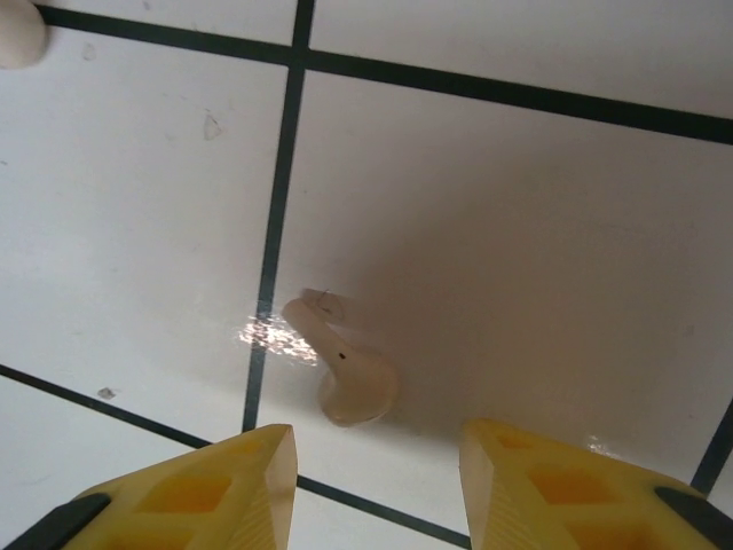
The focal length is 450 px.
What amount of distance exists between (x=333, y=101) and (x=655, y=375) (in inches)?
3.32

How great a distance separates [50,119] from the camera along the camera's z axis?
0.362 feet

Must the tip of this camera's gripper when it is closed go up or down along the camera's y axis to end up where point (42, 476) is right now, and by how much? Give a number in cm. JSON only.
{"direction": "down", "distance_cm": 2.9}

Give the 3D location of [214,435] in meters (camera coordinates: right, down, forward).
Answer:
(-0.041, 0.042, 0.121)

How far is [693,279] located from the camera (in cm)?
8.3

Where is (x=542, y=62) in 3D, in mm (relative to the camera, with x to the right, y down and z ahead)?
(32, -39, 81)

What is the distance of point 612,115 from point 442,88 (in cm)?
3.1

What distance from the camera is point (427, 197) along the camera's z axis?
9.2 cm

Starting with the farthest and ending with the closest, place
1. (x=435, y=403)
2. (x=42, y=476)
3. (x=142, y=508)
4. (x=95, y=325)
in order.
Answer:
(x=42, y=476) → (x=95, y=325) → (x=435, y=403) → (x=142, y=508)

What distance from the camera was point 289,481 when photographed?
0.293 feet

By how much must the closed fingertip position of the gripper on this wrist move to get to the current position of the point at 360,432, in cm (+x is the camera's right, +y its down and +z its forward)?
(-0.4, 0.3, 1.6)

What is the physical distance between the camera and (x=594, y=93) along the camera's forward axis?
0.080 meters

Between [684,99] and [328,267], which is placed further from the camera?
[328,267]

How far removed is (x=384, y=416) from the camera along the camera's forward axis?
0.106 m

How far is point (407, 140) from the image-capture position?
90 mm

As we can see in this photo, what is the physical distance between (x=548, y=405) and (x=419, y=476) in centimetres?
3.5

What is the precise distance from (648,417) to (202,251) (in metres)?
0.104

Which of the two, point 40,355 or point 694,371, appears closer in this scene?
point 694,371

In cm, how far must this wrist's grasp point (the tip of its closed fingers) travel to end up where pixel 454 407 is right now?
2.0

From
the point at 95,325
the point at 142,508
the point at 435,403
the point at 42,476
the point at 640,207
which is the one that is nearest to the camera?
the point at 142,508

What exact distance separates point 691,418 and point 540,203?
0.052m

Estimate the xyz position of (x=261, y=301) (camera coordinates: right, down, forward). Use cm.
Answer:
(-2.5, 0.5, 10.7)

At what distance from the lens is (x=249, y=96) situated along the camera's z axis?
0.315 feet

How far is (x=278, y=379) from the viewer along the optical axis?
0.365 feet

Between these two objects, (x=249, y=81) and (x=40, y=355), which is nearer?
(x=249, y=81)

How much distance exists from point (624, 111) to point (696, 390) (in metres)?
0.055

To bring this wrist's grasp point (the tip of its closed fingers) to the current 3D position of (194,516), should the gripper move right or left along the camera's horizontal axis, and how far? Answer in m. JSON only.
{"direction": "left", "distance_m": 0.025}
